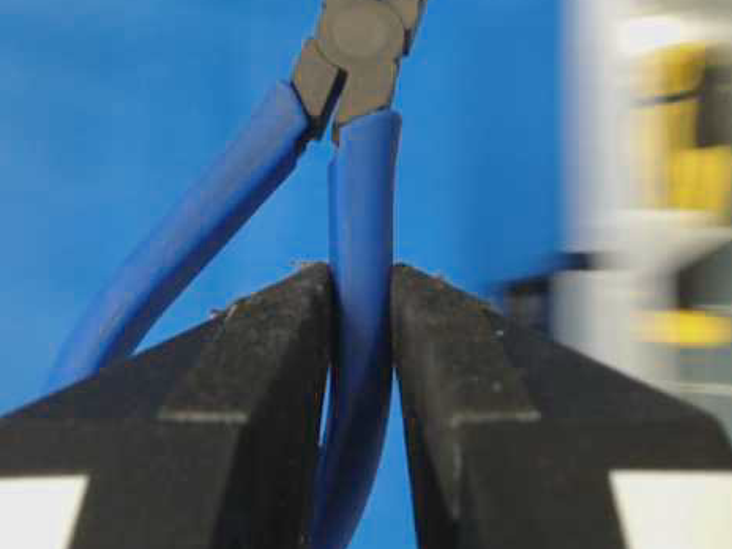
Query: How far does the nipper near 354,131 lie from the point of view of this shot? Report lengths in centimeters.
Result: About 13.9 centimeters
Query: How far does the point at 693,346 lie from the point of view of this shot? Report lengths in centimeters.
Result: About 28.8 centimeters
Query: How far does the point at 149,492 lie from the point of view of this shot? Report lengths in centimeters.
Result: About 7.9 centimeters
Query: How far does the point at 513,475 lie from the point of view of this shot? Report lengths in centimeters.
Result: About 8.1 centimeters
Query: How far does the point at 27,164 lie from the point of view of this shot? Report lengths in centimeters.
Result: About 31.1 centimeters
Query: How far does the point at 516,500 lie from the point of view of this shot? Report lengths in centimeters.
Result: About 7.9 centimeters
